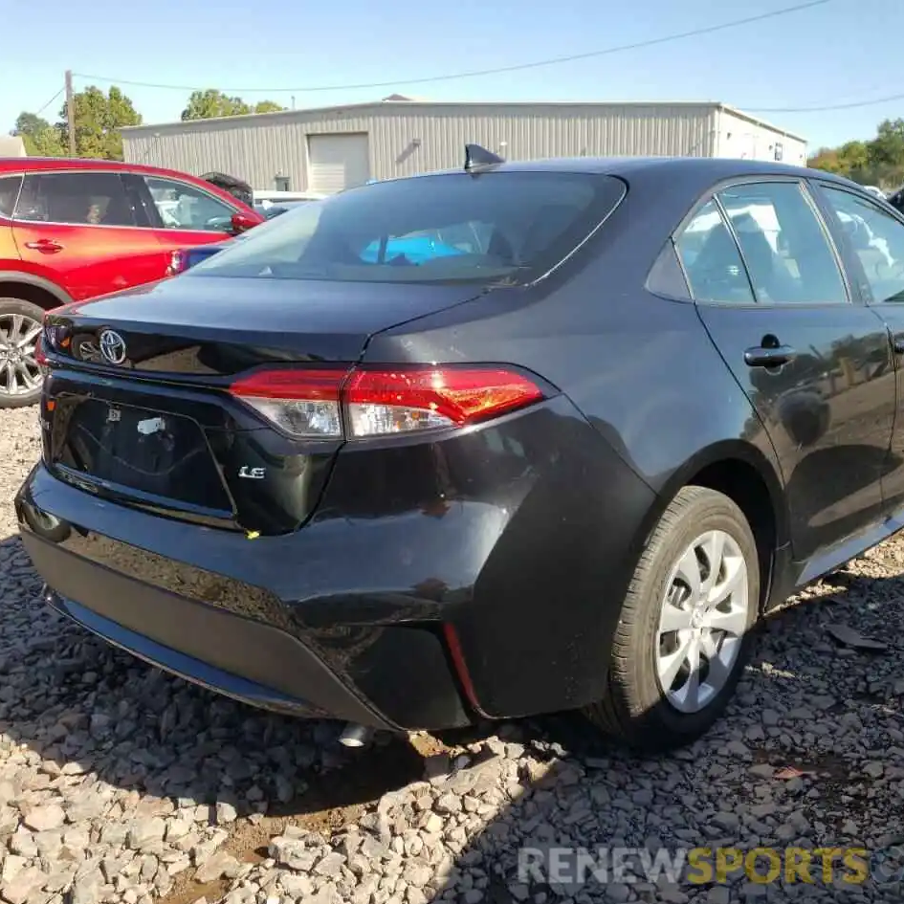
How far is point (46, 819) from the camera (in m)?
2.457
